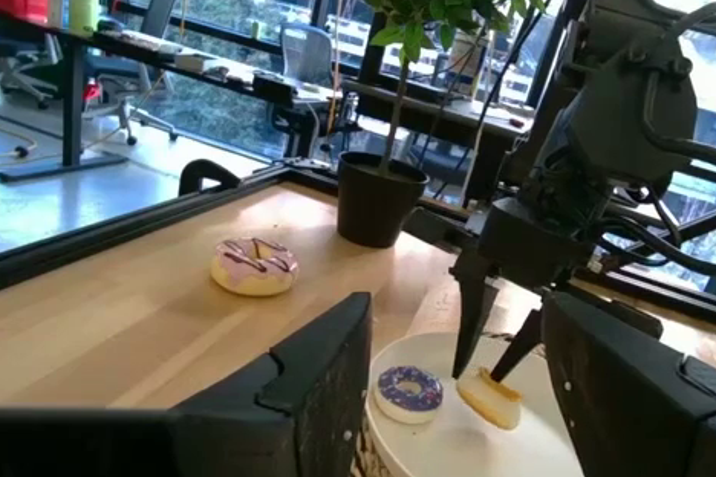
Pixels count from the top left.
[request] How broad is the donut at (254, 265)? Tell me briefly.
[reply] About 7.3 centimeters.
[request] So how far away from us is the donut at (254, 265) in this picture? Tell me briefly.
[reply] Estimated at 43.2 centimeters.
